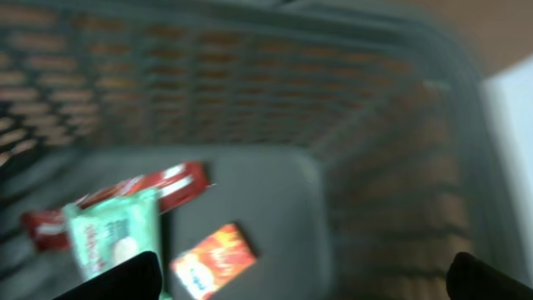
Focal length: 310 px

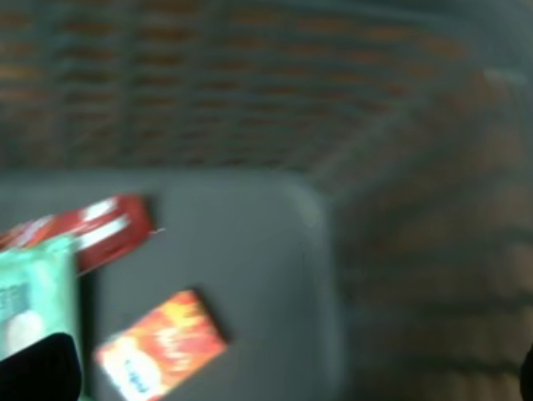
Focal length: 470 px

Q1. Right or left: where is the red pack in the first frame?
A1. left

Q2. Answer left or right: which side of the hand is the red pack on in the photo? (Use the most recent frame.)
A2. left

